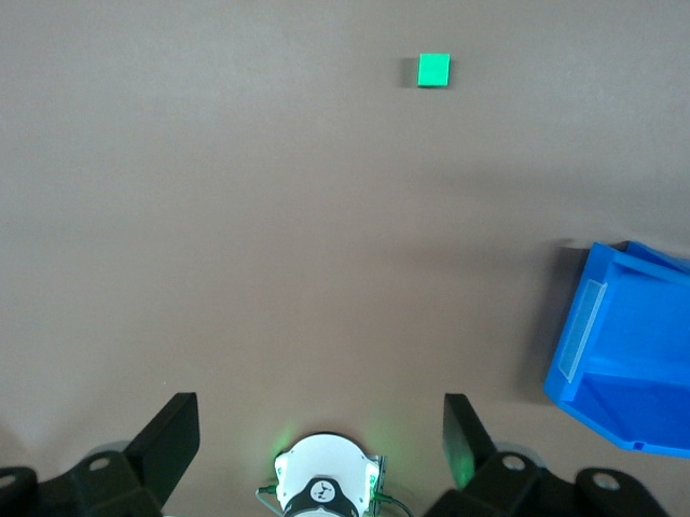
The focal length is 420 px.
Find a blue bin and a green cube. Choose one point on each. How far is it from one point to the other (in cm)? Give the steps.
Blue bin: at (619, 372), depth ≈ 66.3 cm
Green cube: at (435, 65), depth ≈ 50.6 cm
Gap across the image ≈ 53.0 cm
Depth gap = 66.3 - 50.6 = 15.7 cm
Total distance = √(gap across the image² + depth gap²) = √(53.0² + 15.7²) = 55.3 cm
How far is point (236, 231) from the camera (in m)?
0.624
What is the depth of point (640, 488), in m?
0.096
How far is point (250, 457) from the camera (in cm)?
76.5
